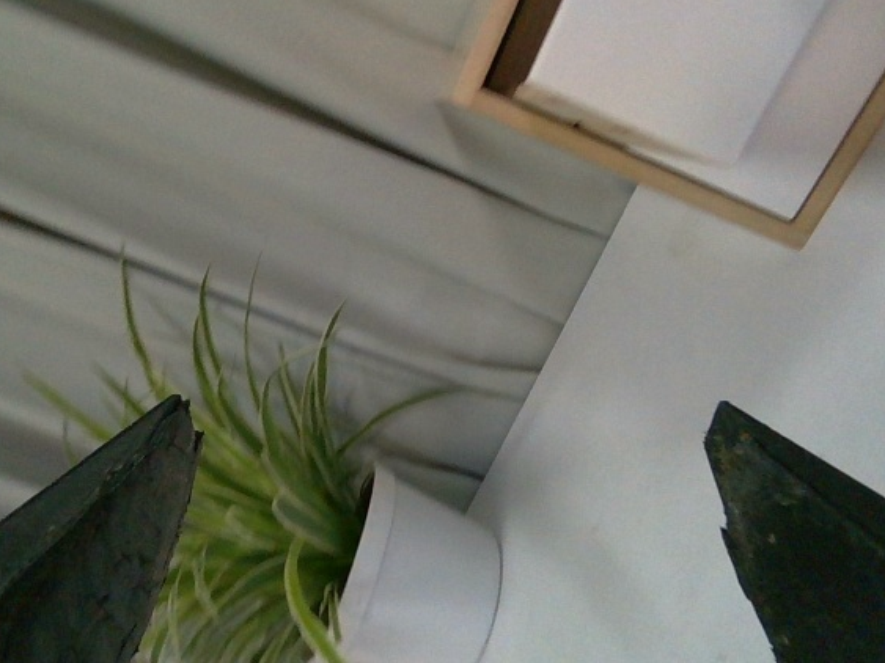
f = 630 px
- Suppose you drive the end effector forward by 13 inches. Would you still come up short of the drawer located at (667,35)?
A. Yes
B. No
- B
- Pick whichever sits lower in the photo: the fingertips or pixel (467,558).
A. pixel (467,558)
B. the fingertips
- A
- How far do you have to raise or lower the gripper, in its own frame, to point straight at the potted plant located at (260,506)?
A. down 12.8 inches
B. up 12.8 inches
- A
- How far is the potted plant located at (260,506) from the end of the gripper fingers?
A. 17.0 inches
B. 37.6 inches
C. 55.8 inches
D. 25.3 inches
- A
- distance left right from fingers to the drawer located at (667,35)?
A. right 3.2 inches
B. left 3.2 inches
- A
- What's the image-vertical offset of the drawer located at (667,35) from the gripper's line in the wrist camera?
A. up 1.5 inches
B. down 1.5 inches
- A
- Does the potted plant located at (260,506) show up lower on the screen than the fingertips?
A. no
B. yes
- B
